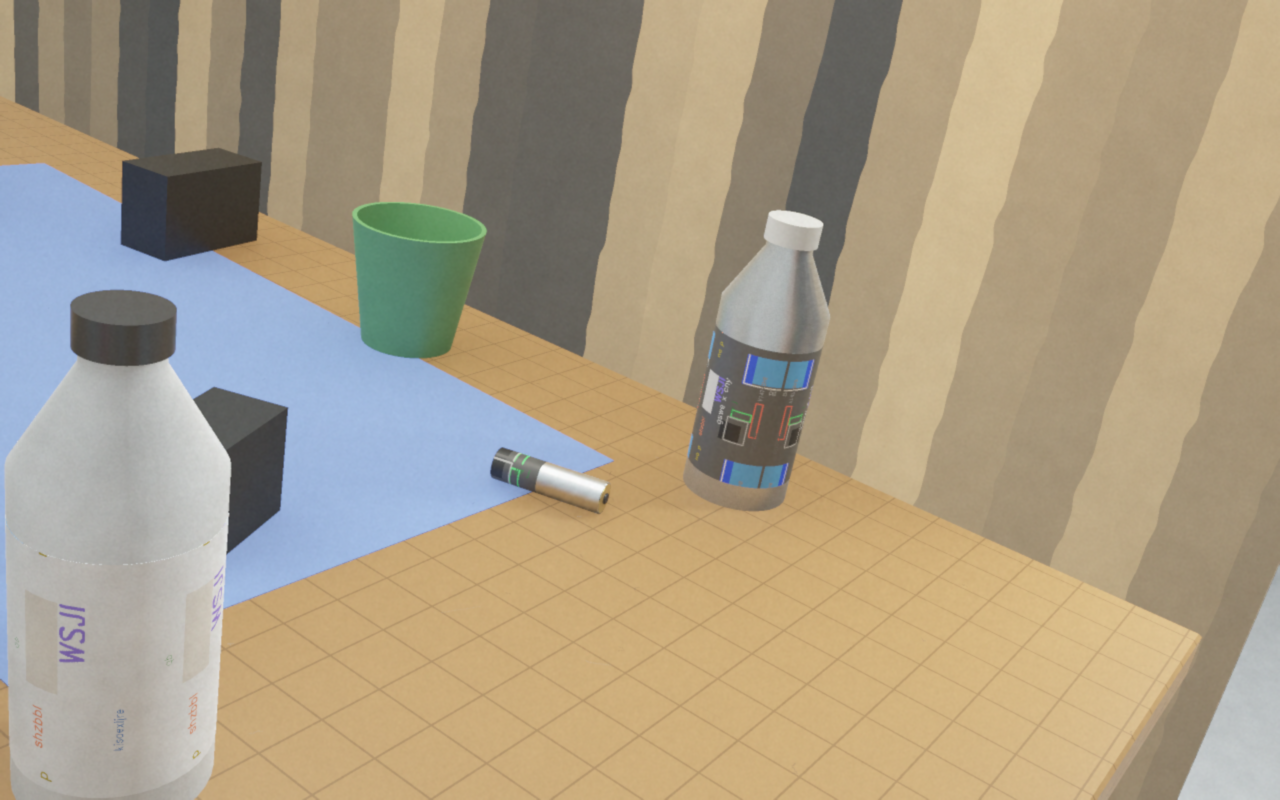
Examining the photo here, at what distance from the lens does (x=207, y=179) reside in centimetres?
92.9

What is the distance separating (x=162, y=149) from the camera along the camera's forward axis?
154.1 centimetres

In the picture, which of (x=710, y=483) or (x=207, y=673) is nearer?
(x=207, y=673)

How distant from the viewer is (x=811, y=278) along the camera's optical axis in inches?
26.84

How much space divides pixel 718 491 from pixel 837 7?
1.522 feet

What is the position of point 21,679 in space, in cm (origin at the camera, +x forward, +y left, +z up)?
(40.0, 19.7, -8.9)

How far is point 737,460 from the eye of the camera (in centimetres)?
70.5

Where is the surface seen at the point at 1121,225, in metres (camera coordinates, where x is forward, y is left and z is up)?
(0.895, -0.344, 0.125)

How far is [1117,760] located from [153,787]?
0.402 meters

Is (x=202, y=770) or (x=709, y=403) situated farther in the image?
(x=709, y=403)

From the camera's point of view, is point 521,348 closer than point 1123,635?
No

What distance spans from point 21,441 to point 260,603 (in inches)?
7.31

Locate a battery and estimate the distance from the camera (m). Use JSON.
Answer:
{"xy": [550, 480], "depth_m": 0.678}

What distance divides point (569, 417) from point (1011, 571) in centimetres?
28.2

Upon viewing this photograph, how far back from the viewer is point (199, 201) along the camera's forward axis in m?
0.929

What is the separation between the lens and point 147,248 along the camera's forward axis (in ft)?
3.025

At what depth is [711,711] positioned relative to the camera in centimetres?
53.8

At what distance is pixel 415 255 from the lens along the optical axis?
2.603 feet
